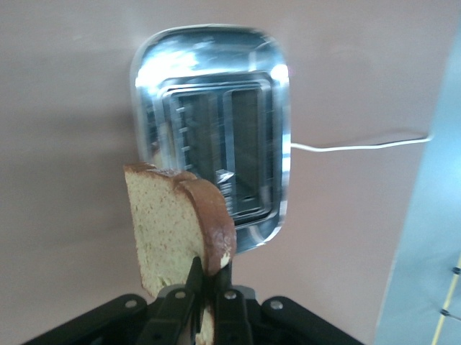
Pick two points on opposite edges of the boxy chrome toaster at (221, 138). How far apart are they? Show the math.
Actual span ≈ 16.6 cm
Opposite edges: (137, 141), (289, 136)
Apparent span = √((289 - 137)² + (141 - 136)²) = 152 px
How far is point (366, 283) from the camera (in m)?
0.766
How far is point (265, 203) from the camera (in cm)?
34.0
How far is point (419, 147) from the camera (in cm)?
67.1
